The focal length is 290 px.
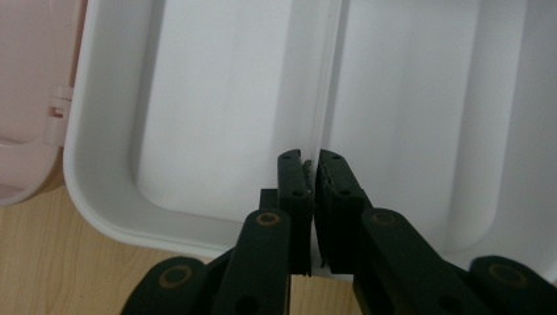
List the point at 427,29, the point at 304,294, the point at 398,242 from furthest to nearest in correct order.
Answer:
the point at 304,294, the point at 427,29, the point at 398,242

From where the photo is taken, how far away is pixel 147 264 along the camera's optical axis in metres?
0.222

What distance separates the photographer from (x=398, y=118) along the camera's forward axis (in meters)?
0.189

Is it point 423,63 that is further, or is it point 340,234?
point 423,63

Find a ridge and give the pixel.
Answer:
[325, 84]

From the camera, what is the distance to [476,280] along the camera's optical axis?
57 mm

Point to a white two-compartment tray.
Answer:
(217, 99)

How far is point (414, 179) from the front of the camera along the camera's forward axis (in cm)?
19.0

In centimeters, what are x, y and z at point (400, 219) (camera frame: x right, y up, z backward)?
(3.0, -1.6, -7.1)

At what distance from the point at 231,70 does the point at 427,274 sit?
0.552ft

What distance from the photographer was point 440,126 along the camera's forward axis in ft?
0.621

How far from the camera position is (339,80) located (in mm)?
189

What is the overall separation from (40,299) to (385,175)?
28.1 cm

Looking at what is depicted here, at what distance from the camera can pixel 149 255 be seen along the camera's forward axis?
222mm

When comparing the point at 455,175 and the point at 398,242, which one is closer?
the point at 398,242

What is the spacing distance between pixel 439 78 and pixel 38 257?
0.328m

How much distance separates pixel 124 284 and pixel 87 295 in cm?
3.1

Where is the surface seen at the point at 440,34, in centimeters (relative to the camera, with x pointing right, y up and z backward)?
(10.7, 8.2, -18.8)

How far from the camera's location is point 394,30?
0.617 feet
